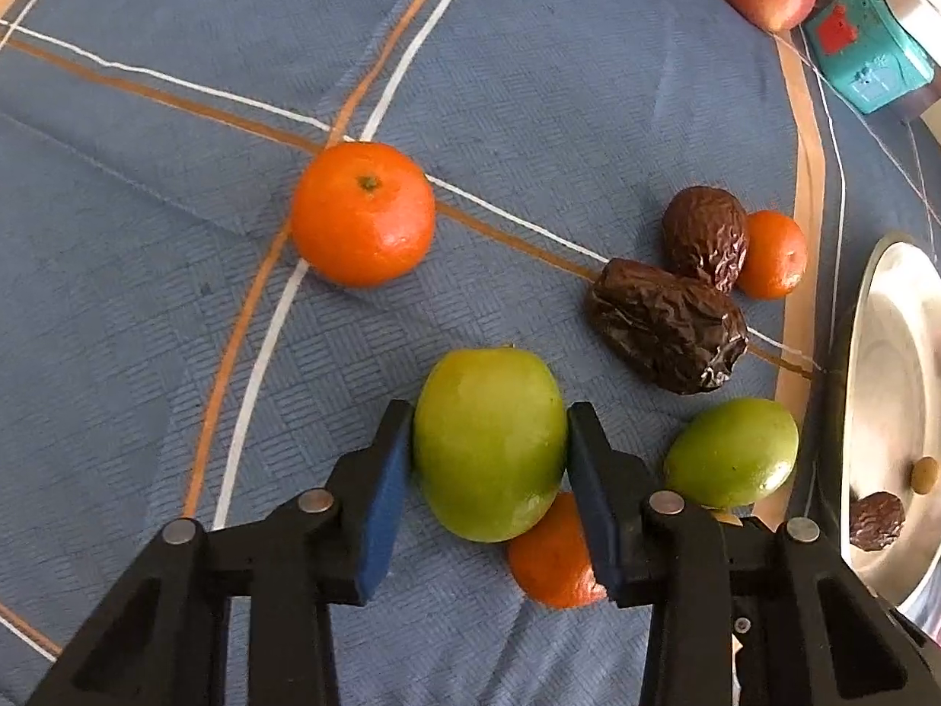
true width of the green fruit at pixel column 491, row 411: 36 mm
